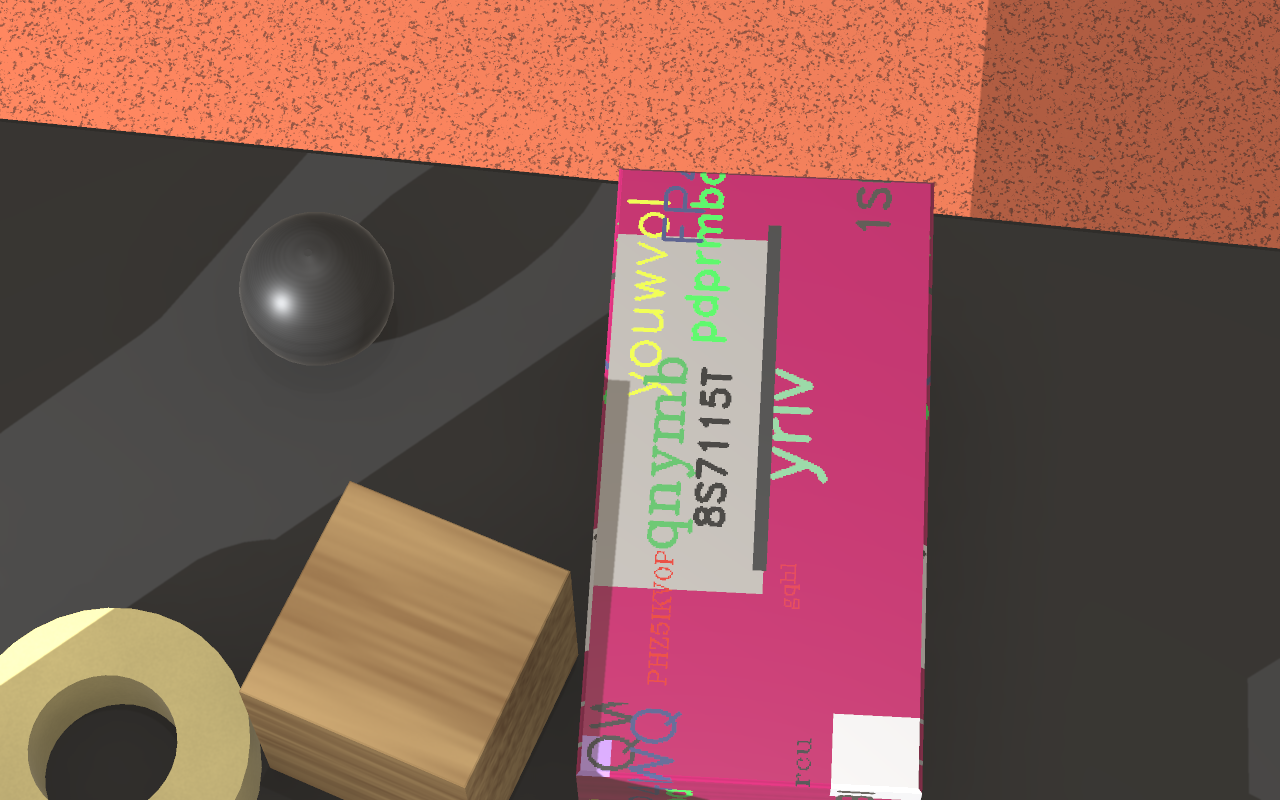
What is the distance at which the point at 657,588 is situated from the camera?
58.2cm

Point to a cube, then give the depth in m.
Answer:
(411,658), 0.602 m

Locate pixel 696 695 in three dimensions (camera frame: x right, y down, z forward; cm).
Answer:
(1.1, 5.8, 57.3)

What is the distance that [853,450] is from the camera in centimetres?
59.4

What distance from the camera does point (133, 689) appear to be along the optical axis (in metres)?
0.64

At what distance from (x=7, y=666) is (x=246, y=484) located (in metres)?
0.07

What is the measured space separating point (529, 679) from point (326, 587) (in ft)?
0.15

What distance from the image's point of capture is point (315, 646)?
1.980 ft

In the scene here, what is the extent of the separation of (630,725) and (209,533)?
142 millimetres

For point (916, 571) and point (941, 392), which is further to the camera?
point (941, 392)

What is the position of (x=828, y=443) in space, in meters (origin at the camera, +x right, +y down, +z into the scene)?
(0.038, 0.009, 0.595)

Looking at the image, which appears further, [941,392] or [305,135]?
[305,135]

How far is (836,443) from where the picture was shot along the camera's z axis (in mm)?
595

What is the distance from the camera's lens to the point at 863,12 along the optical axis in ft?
5.53

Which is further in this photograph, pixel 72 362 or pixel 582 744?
pixel 72 362

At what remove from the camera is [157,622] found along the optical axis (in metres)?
0.64

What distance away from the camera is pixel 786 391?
60.0 cm

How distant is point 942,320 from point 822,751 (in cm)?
15.4
